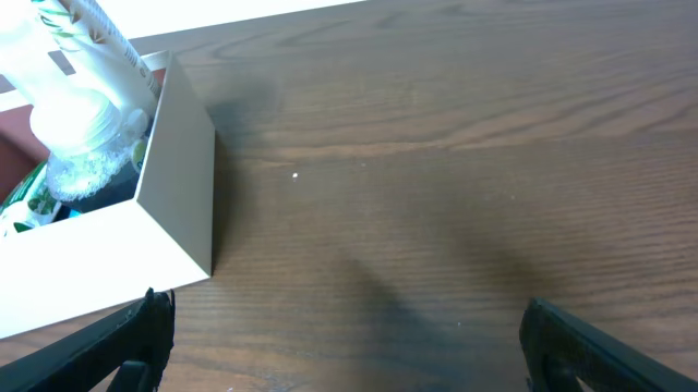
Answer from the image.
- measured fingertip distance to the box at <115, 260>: 19.2 cm
